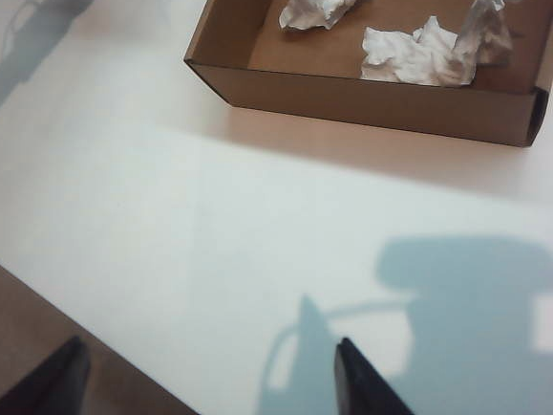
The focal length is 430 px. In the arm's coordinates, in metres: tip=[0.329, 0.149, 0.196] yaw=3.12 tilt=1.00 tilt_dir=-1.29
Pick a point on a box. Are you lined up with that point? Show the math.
Box: at (318, 79)
Where the gripper would land if it went straight down: (369, 361)
Gap right in the image: about -0.004 m
Gap up in the image: about 0.144 m
Image right, in the arm's axes = (cos(yaw), sin(yaw)) = (cos(3.12), sin(3.12)) = (-1.000, 0.022)
Image up, in the arm's axes = (-sin(yaw), cos(yaw)) = (-0.022, -1.000)
Move = gap right * image right + gap up * image up = -0.004 * (-1.000, 0.022) + 0.144 * (-0.022, -1.000) = (0.001, -0.144) m
Target = tip + move = (0.329, 0.149) + (0.001, -0.144) = (0.330, 0.005) m
Distance to move = sqrt(0.001^2 + (-0.144)^2) = 0.144 m
Lined up (within 0.02 m)? 0.144 >= 0.02, so no
